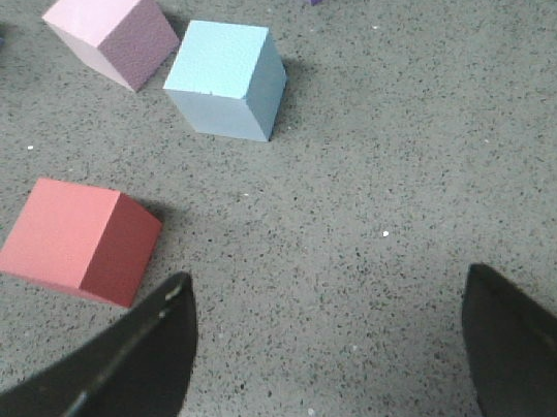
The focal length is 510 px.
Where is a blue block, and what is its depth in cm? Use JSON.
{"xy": [225, 81], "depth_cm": 33.7}
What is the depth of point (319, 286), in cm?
33.3
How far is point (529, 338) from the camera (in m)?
0.084
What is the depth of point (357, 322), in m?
0.319
